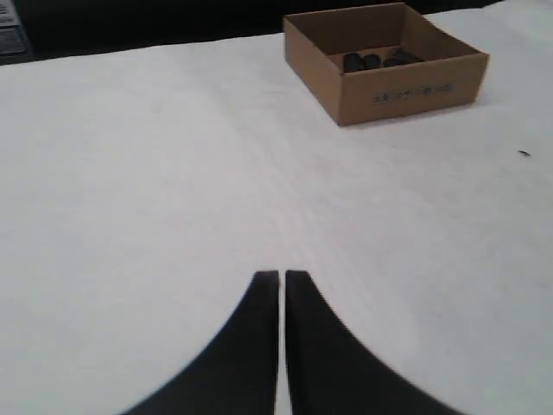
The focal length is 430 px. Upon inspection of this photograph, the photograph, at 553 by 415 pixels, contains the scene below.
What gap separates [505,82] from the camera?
0.458 m

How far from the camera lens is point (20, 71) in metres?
0.461

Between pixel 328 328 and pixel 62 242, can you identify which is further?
pixel 62 242

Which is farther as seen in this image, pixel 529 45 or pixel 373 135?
pixel 529 45

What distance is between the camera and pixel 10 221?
0.299m

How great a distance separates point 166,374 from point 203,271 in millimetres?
67

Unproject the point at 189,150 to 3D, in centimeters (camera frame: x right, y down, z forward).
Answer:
(-7.5, -3.3, 36.4)

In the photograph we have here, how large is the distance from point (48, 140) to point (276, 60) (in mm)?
255

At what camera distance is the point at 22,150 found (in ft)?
1.177

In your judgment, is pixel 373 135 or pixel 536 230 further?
pixel 373 135

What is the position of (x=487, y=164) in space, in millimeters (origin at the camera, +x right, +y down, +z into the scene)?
(173, -20, 354)

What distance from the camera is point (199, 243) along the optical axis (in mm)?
288

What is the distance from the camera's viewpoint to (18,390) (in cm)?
21.4

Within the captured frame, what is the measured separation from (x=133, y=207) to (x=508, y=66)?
0.434m

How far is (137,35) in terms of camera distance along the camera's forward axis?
0.494m

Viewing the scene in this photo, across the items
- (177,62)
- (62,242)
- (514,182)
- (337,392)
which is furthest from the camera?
(177,62)

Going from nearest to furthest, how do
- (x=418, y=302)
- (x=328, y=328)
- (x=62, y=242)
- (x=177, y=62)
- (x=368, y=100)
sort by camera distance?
(x=328, y=328), (x=418, y=302), (x=62, y=242), (x=368, y=100), (x=177, y=62)

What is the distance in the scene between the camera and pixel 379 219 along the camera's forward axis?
0.307 m

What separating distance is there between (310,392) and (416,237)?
0.247 metres

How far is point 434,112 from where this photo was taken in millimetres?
412

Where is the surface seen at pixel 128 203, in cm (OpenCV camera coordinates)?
(-10.9, 1.1, 31.5)

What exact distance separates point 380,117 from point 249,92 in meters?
0.136

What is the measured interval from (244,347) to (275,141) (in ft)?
1.004
